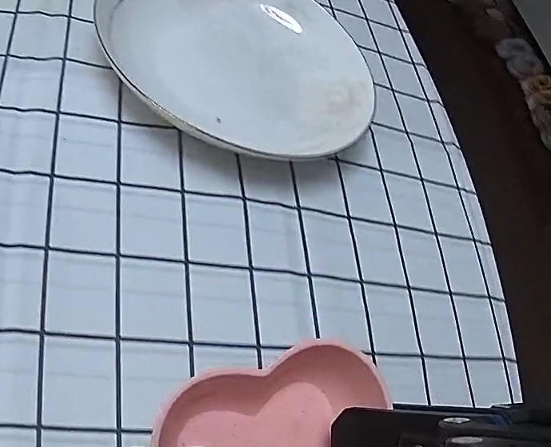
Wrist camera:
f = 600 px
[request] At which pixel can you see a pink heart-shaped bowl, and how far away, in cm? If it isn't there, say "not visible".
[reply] (253, 427), 17.6cm
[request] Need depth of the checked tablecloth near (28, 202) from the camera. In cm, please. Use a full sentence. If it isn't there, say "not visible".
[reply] In this image, the depth of the checked tablecloth near (28, 202) is roughly 30.6cm.
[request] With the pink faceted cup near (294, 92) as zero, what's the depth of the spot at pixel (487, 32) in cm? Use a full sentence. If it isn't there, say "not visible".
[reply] not visible
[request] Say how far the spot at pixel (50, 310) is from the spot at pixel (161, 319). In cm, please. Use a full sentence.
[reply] The Euclidean distance from the spot at pixel (50, 310) to the spot at pixel (161, 319) measures 5.8cm.
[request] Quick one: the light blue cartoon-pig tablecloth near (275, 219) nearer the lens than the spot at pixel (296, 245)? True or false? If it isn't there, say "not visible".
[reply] not visible
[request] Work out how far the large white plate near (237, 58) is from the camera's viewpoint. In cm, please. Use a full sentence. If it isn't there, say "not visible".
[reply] Measured from the camera, the large white plate near (237, 58) is 43.8cm away.
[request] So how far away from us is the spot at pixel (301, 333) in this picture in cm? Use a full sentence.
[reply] Looking through the camera, the spot at pixel (301, 333) is about 33.8cm away.
